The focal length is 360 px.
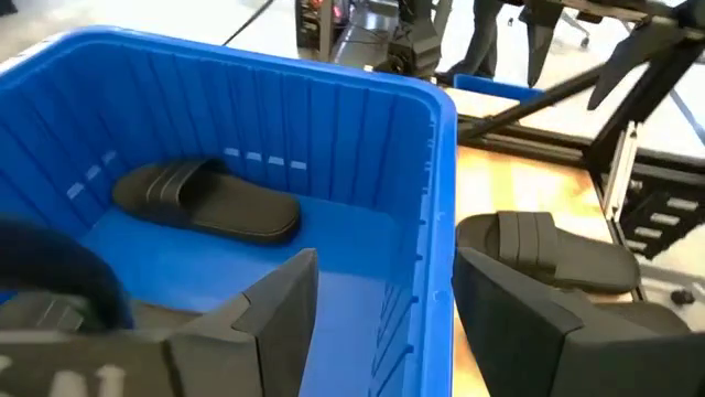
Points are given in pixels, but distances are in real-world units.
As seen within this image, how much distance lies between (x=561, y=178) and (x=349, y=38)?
1.949m

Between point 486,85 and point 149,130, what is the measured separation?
1794 mm

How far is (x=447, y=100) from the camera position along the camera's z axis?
363mm

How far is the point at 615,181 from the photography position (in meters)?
0.560

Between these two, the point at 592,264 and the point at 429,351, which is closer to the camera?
the point at 429,351

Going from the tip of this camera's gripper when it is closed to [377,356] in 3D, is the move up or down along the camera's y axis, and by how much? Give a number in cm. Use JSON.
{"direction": "down", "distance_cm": 13.8}

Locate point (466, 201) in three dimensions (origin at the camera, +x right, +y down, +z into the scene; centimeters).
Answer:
(17.4, -0.2, 55.6)

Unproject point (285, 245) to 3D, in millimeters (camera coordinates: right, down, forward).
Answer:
(-90, 56, 466)

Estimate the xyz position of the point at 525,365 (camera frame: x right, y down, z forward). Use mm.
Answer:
(33, 32, 69)

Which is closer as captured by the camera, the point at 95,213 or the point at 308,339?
the point at 308,339

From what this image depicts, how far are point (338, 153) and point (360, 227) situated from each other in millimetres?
109

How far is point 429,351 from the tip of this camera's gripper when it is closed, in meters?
0.111

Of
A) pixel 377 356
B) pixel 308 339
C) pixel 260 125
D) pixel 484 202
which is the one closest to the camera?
pixel 308 339

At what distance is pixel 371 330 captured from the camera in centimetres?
40.0

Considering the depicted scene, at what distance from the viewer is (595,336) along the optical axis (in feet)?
0.184

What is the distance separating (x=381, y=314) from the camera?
0.414 meters

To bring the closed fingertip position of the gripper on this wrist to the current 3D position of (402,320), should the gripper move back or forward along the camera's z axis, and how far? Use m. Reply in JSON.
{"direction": "forward", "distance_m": 0.135}

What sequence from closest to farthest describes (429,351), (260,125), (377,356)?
1. (429,351)
2. (377,356)
3. (260,125)

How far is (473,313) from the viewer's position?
0.299ft

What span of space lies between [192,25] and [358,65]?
1469 millimetres

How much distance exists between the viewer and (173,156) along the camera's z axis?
1.696ft

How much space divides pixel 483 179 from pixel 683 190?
35.1 cm

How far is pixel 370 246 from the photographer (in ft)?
1.564

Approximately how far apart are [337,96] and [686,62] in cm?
46.2

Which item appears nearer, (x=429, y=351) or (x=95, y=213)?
(x=429, y=351)

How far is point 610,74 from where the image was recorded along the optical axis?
0.314m

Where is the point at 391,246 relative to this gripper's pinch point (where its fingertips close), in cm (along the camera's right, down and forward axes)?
(3.9, 4.0, 37.0)
